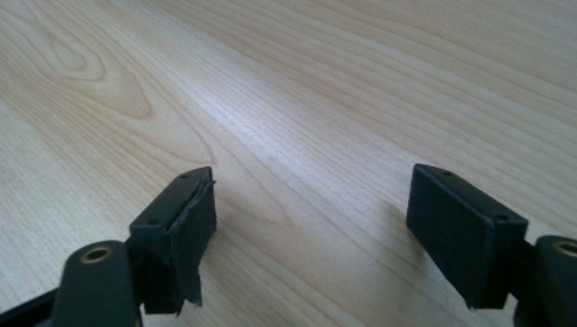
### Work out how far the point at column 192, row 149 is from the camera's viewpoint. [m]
0.122 m

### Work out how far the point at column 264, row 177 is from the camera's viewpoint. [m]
0.116 m

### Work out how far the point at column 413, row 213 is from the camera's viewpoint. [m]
0.095 m

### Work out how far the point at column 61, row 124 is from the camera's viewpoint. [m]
0.129 m

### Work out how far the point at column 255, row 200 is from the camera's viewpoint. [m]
0.111 m

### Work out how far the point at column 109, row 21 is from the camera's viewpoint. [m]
0.165 m

